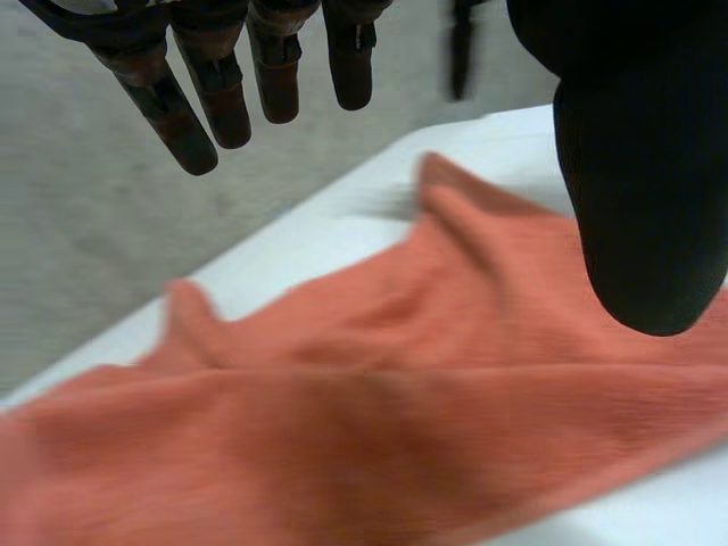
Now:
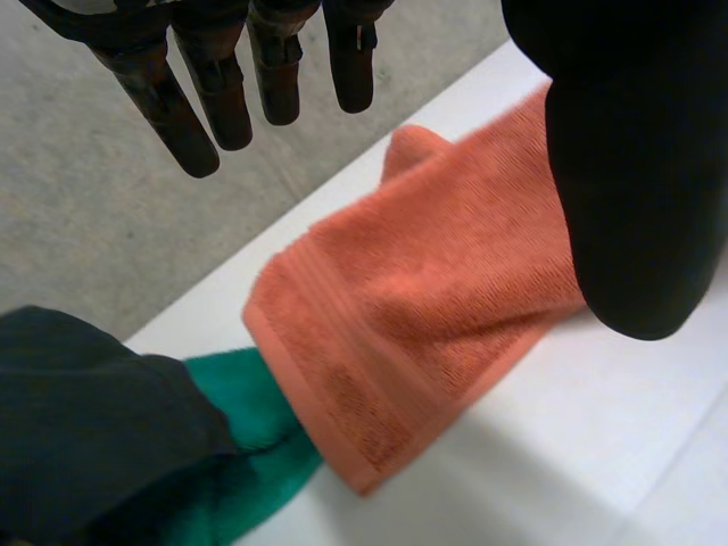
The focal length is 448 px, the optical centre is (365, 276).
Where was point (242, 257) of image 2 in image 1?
[38, 385]
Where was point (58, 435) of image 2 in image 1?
out of view
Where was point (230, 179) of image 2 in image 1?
[34, 301]
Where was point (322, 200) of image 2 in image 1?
[136, 325]
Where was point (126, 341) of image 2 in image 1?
out of view
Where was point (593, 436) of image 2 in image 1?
out of view
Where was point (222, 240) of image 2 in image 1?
[19, 364]
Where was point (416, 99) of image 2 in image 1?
[256, 222]
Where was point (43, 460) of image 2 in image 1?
out of view
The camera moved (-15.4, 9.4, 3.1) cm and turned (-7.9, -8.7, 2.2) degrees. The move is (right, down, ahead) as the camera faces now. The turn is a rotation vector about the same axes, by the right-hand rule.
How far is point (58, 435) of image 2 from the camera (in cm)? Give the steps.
Match in image 1: out of view, so can't triangulate
Depth by eye ~ 18.7 cm
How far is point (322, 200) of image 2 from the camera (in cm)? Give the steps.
Match in image 1: (136, 325)
Lens distortion: small
With the camera's turn undone = (136, 325) rotated by (7.9, 8.7, -2.2) degrees = (218, 269)
Parallax in x = 218 - 322 = -104 px
Pixels from centre = 218 - 365 = -147 px
Depth = (focal length * move right - pixels from centre * move ahead) / parallax = (448 * (-15.4) - (-147) * 3.1) / (-104) = (-6899.2 - (-455.7)) / (-104) = -6443.5 / (-104) = 62.0 cm
